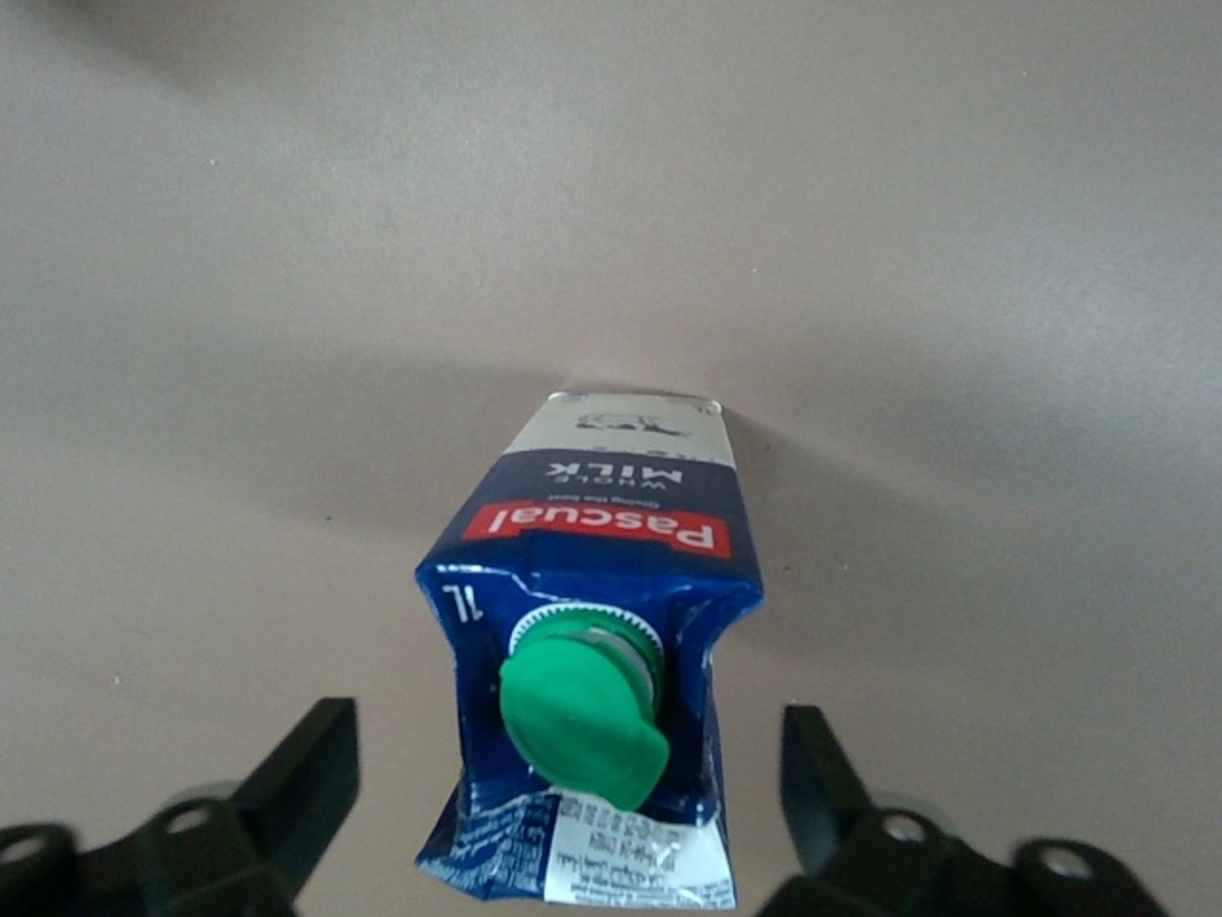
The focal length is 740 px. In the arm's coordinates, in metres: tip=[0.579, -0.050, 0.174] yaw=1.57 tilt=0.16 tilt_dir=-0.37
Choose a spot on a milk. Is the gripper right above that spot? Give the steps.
Milk: pixel (596, 631)
Spot straight below the gripper: (570, 746)
Error right in the picture ≈ 0.009 m
Error up in the picture ≈ 0.039 m
Picture right, in the arm's axes = (cos(yaw), sin(yaw)) = (cos(1.57), sin(1.57)) = (0.001, 1.000)
Picture up, in the arm's axes = (-sin(yaw), cos(yaw)) = (-1.000, 0.001)
Move = error right * picture right + error up * picture up = 0.009 * (0.001, 1.000) + 0.039 * (-1.000, 0.001) = (-0.039, 0.009) m
Target = tip + move = (0.579, -0.050) + (-0.039, 0.009) = (0.540, -0.041) m
Distance to move = sqrt((-0.039)^2 + 0.009^2) = 0.040 m
Lined up (within 0.02 m)? 0.040 >= 0.02, so no
